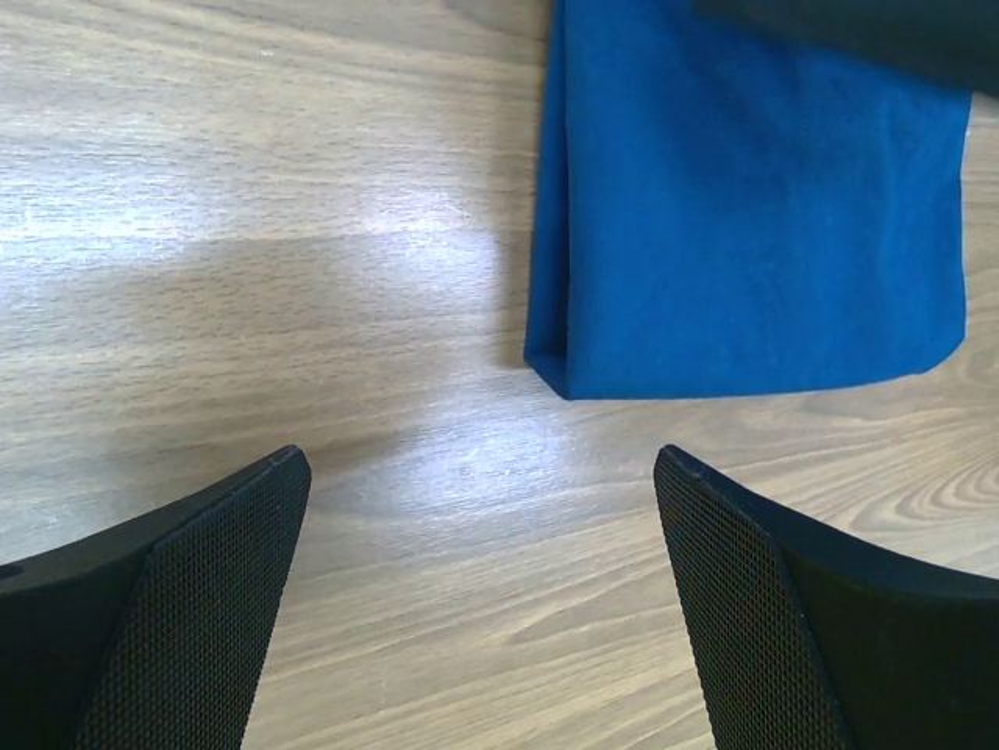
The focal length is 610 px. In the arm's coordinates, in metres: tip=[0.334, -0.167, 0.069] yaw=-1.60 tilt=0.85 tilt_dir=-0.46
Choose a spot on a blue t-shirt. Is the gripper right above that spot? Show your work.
Blue t-shirt: pixel (750, 219)
Spot straight below the gripper: (412, 422)
Offset right in the image ≈ 0.116 m
Offset up in the image ≈ 0.067 m
Image right, in the arm's axes = (cos(yaw), sin(yaw)) = (cos(-1.60), sin(-1.60)) = (-0.029, -1.000)
Image up, in the arm's axes = (-sin(yaw), cos(yaw)) = (1.000, -0.029)
Move = offset right · image right + offset up · image up = 0.116 · (-0.029, -1.000) + 0.067 · (1.000, -0.029) = (0.064, -0.118) m
Target = tip + move = (0.334, -0.167) + (0.064, -0.118) = (0.398, -0.285) m
Length of the move = √(0.064² + (-0.118)²) = 0.134 m
Lined up (within 0.02 m)? 0.134 ≥ 0.02, so no
